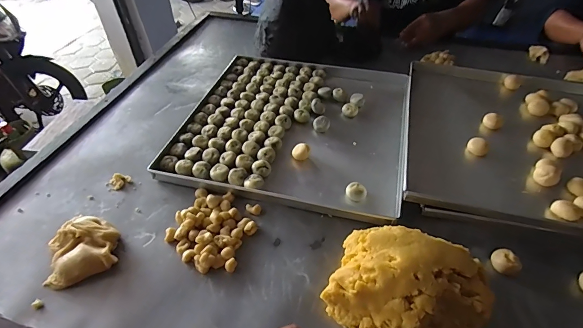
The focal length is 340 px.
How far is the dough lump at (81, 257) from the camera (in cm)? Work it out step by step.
Edges: (48, 243), (118, 243)
Actual size: about 12.2 cm
Size in pixels = 118 - 48 = 70 px
Distance = focal length * actual size / size in pixels = 340 * 12.2 / 70 = 59.3 cm
